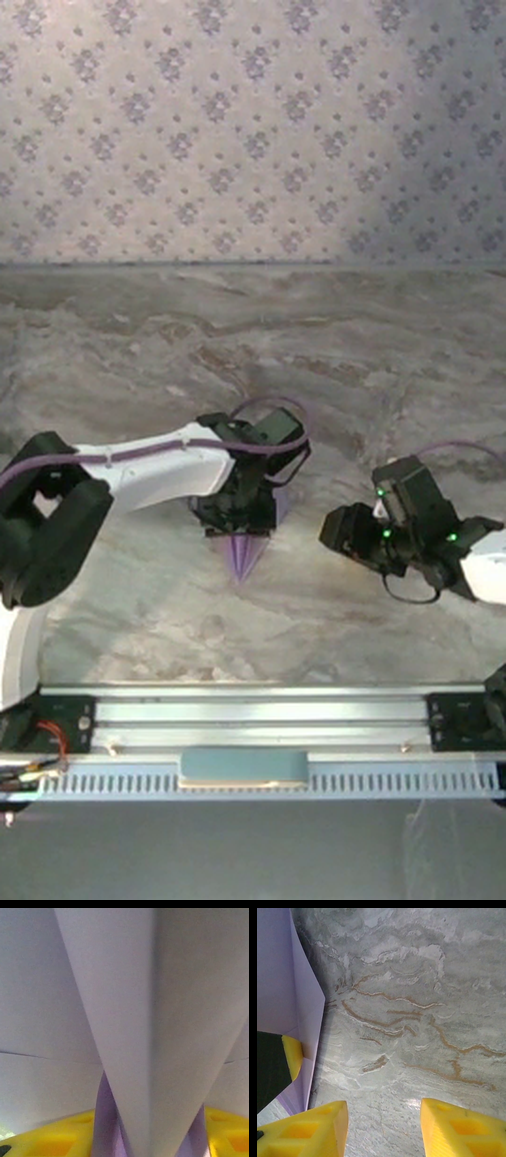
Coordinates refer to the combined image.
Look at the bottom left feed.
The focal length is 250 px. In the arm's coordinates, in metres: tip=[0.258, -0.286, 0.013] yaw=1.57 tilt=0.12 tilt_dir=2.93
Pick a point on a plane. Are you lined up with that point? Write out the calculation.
Plane: at (155, 1001)
Where the gripper would land: (149, 1118)
Gap right in the image ≈ 0.001 m
Gap up in the image ≈ 0.050 m
Image right, in the arm's axes = (cos(yaw), sin(yaw)) = (cos(1.57), sin(1.57)) = (0.001, 1.000)
Image up, in the arm's axes = (-sin(yaw), cos(yaw)) = (-1.000, 0.001)
Move = gap right * image right + gap up * image up = 0.001 * (0.001, 1.000) + 0.050 * (-1.000, 0.001) = (-0.050, 0.001) m
Goal = tip + move = (0.258, -0.286) + (-0.050, 0.001) = (0.208, -0.285) m
Distance to move = sqrt((-0.050)^2 + 0.001^2) = 0.050 m
Lined up (within 0.02 m)? 0.050 >= 0.02, so no
